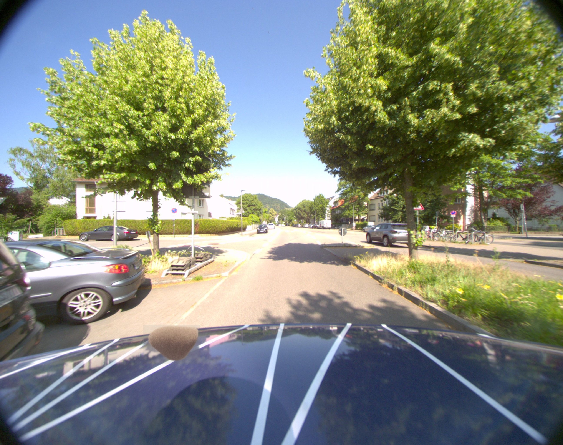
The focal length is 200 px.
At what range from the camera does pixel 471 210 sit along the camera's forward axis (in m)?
32.8

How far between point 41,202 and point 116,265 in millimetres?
49667

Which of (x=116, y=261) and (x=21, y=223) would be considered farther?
(x=21, y=223)

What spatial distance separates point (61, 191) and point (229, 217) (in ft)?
101

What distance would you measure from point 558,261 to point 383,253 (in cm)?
696

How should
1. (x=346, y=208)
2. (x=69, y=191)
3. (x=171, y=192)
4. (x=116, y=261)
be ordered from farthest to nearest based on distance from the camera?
(x=346, y=208), (x=69, y=191), (x=171, y=192), (x=116, y=261)

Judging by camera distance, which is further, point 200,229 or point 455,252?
point 200,229

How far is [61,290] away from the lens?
116 inches

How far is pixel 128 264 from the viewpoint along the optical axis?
3781 millimetres

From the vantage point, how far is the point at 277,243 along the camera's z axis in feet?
51.7

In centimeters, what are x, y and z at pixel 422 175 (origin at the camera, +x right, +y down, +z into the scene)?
(414, -145, 587)

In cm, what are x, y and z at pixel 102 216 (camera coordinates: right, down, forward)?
(-2329, -106, 2561)

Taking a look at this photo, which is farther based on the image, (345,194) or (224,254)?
(345,194)

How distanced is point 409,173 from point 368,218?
49482mm

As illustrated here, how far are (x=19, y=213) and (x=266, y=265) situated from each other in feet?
147

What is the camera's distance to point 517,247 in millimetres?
13227

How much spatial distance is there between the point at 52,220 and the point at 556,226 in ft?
238

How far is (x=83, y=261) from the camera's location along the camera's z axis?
3.67m

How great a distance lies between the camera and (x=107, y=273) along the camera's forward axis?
329 cm

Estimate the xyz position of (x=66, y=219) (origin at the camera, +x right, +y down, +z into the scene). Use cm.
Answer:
(-2661, -70, 2437)

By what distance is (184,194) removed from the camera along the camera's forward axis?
651 cm

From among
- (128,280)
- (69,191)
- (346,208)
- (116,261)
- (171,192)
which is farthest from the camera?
(346,208)

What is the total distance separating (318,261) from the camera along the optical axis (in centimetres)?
893
